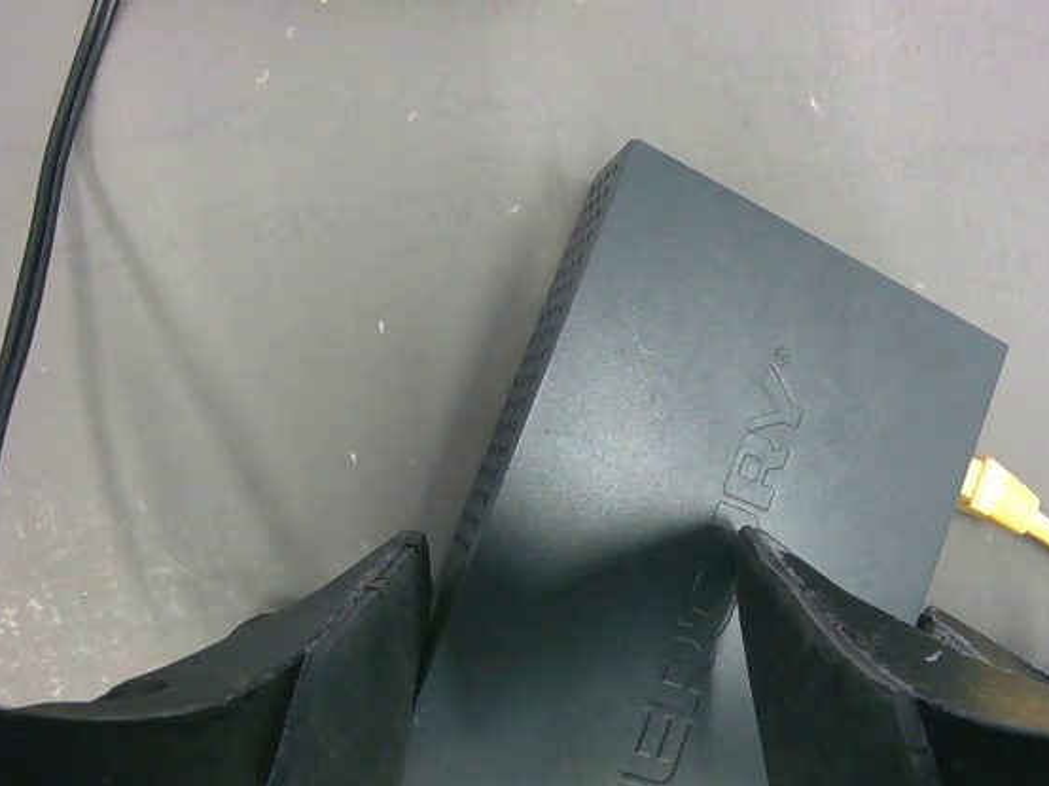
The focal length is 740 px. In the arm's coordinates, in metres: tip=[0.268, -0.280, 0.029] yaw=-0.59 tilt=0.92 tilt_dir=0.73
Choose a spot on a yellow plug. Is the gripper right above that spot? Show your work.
Yellow plug: at (995, 493)
Spot straight below the gripper: (586, 551)
Error right in the image ≈ 0.111 m
Error up in the image ≈ 0.010 m
Image right, in the arm's axes = (cos(yaw), sin(yaw)) = (cos(-0.59), sin(-0.59)) = (0.831, -0.556)
Image up, in the arm's axes = (-sin(yaw), cos(yaw)) = (0.556, 0.831)
Move = error right × image right + error up × image up = 0.111 × (0.831, -0.556) + 0.010 × (0.556, 0.831) = (0.098, -0.053) m
Goal = tip + move = (0.268, -0.280) + (0.098, -0.053) = (0.366, -0.333) m
Distance to move = √(0.098² + (-0.053)²) = 0.111 m
Lined up (within 0.02 m)? 0.111 ≥ 0.02, so no
